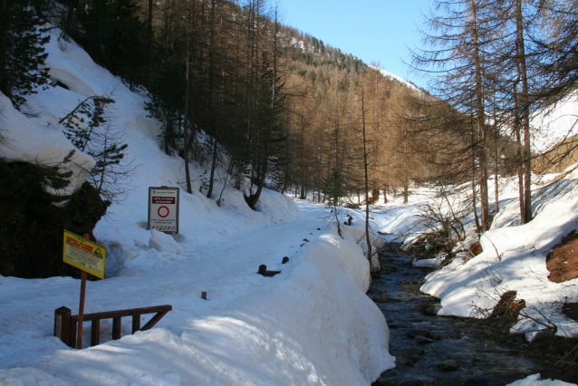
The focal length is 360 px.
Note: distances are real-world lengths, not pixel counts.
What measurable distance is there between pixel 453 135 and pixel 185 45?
46.6 feet

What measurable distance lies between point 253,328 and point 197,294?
2.06 meters

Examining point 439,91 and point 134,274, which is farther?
point 439,91

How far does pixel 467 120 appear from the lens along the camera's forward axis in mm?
13844

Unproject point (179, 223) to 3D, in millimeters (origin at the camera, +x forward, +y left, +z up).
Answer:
(15844, 4770, -1326)

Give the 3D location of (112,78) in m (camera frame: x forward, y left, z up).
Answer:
(24.11, 11.72, 7.62)

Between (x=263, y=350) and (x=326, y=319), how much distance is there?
2.89 metres

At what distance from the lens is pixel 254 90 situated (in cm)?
2730

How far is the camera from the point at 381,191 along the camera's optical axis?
5159 cm

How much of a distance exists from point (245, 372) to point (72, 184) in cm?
744

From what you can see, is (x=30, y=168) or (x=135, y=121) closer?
(x=30, y=168)

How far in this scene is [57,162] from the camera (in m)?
8.68

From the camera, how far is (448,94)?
48.2 ft

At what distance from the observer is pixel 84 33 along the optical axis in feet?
81.8

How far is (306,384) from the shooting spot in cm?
518

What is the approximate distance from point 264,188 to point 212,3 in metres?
14.6

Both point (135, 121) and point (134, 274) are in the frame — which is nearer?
point (134, 274)

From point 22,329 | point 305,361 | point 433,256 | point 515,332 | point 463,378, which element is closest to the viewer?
point 22,329

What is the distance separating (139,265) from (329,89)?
65.5 m

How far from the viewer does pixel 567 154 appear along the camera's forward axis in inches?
246

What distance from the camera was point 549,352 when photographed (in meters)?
7.84

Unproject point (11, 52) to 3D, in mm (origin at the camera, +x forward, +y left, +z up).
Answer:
(10000, 7657, 3885)

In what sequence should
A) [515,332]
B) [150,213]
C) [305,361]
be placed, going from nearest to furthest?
[305,361] → [515,332] → [150,213]
